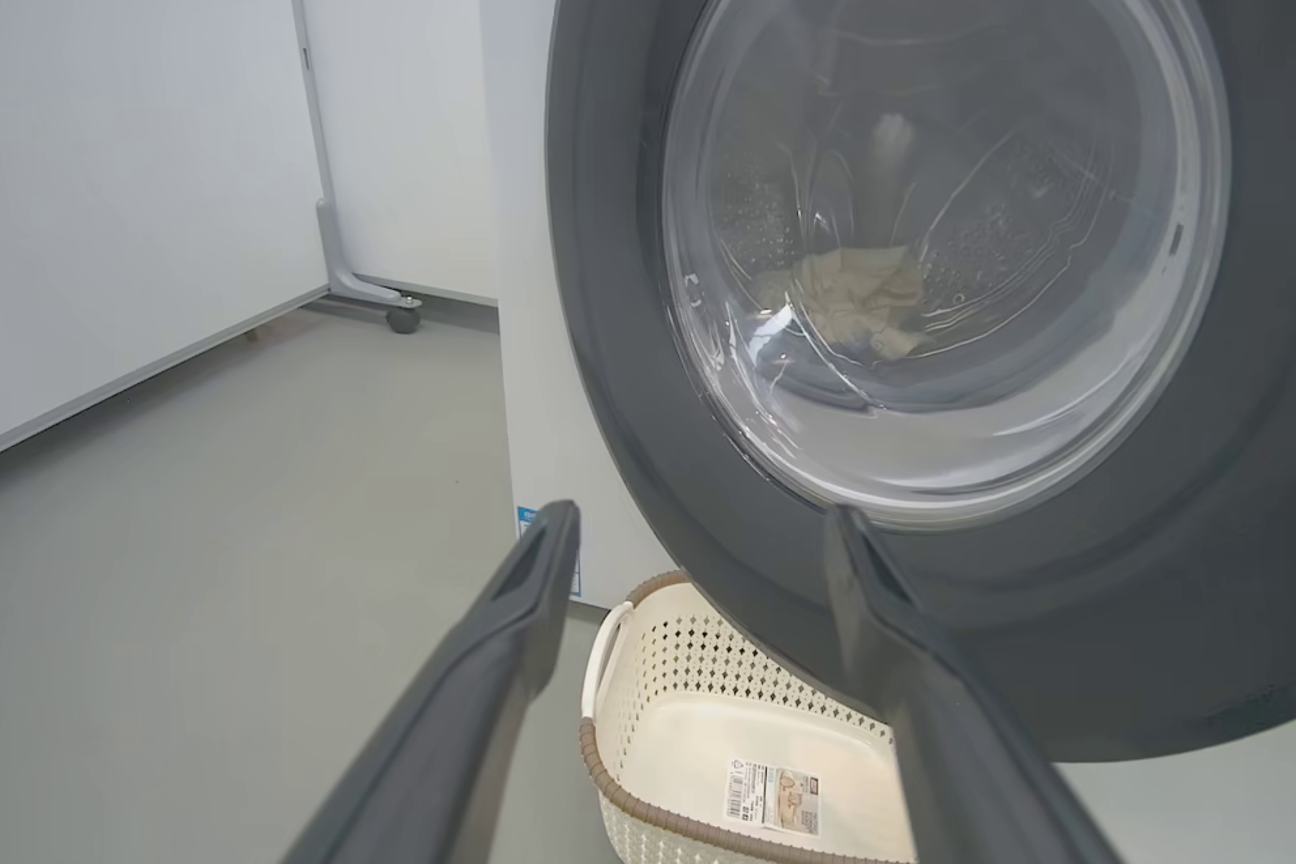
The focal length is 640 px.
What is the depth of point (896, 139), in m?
0.412
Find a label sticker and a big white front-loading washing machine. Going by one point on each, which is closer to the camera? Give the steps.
Label sticker: at (772, 799), depth ≈ 53.2 cm
Big white front-loading washing machine: at (1034, 265), depth ≈ 42.3 cm
Depths: 42.3 < 53.2
Closer to the camera: big white front-loading washing machine
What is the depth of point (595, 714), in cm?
43.3
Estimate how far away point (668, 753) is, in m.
0.563
